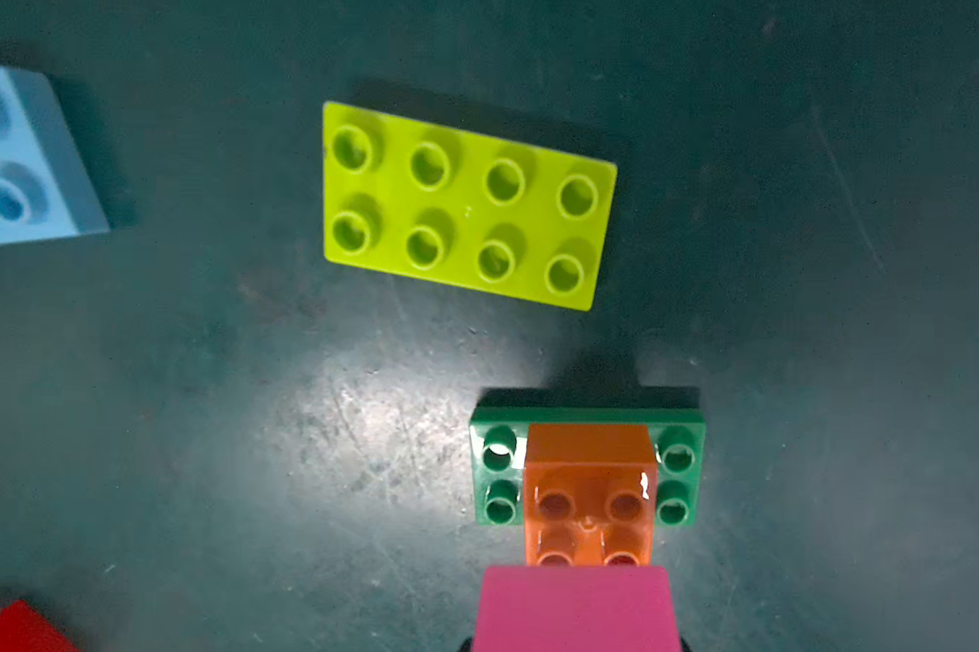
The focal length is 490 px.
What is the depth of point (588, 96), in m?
0.113
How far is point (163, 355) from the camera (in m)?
0.136
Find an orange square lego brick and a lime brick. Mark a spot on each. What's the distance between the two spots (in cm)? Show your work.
Orange square lego brick: pixel (590, 465), depth ≈ 11.9 cm
Lime brick: pixel (451, 206), depth ≈ 11.1 cm
Difference in the image plane ≈ 6.5 cm
Depth difference = 11.9 - 11.1 = 0.8 cm
Straight-line distance = sqrt(difference in the image plane^2 + depth difference^2) = sqrt(6.5^2 + 0.8^2) = 6.5 cm
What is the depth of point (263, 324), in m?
0.133
